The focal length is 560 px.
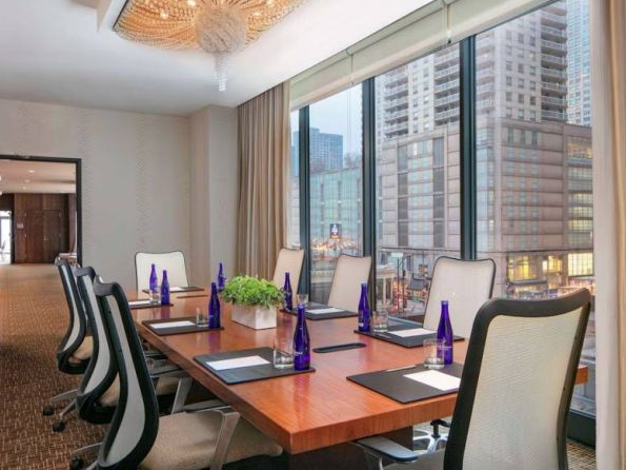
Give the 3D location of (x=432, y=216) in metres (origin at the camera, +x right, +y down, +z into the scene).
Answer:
(0.87, -0.13, 4.03)

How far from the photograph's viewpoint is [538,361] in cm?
125

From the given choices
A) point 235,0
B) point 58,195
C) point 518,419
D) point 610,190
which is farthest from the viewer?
point 58,195

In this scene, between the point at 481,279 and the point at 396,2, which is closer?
the point at 481,279

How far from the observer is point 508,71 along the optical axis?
343 centimetres

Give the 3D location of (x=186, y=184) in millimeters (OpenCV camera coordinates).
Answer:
(-1579, -628, 7141)

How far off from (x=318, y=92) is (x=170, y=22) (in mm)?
1908

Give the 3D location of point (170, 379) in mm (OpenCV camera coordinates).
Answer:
(-656, 671, 2645)

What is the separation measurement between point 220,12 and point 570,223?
2293 mm

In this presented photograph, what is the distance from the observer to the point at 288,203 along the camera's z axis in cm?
551

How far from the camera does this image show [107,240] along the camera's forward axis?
6.73 m

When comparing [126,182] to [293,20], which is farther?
[126,182]

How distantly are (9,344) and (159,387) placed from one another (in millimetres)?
4087

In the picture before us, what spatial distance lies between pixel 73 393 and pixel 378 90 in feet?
10.5

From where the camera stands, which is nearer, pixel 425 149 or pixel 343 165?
pixel 425 149

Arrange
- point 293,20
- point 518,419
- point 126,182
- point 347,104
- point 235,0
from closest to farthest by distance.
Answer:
point 518,419 < point 235,0 < point 293,20 < point 347,104 < point 126,182

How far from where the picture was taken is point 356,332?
2.56m

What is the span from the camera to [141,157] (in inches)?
272

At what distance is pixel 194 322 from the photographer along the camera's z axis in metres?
2.82

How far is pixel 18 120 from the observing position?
629cm

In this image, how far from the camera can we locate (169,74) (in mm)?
5141

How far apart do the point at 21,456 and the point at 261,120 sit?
3927mm

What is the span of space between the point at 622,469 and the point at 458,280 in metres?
1.11
